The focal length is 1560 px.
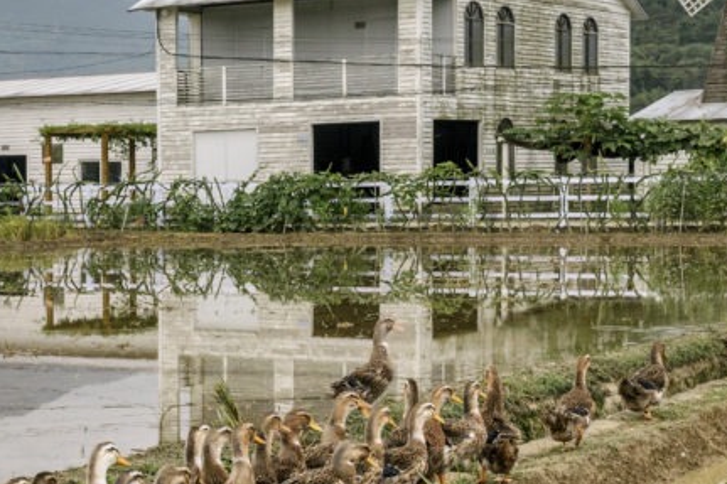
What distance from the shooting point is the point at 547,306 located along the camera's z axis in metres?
20.0

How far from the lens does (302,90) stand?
4175 cm

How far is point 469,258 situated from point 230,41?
16.6 meters

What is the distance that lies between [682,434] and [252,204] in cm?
2818

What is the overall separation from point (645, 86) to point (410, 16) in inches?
1112

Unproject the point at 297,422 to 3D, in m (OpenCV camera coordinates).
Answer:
(-0.38, 1.07, 9.26)

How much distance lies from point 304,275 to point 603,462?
1599 centimetres

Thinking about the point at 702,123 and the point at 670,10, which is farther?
the point at 670,10

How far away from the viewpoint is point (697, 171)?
117 ft

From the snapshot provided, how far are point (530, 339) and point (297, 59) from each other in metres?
27.1

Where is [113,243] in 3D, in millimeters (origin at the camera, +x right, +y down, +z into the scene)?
(-5619, 47, 36166)

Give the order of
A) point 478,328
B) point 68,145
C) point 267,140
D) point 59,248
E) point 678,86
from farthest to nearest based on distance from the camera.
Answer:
point 678,86
point 68,145
point 267,140
point 59,248
point 478,328

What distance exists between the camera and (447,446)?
28.6ft

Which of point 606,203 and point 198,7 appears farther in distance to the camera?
point 198,7

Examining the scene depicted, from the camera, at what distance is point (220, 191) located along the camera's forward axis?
39.4 m

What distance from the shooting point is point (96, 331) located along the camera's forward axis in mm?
18322

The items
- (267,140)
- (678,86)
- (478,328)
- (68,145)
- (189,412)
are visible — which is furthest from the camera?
(678,86)

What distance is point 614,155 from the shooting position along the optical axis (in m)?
38.8

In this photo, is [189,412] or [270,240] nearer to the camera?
[189,412]

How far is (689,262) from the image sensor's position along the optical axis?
90.7ft

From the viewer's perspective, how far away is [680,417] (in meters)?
10.8

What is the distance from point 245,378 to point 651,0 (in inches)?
2132

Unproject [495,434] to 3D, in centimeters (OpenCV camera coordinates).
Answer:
(76, 111, 897)
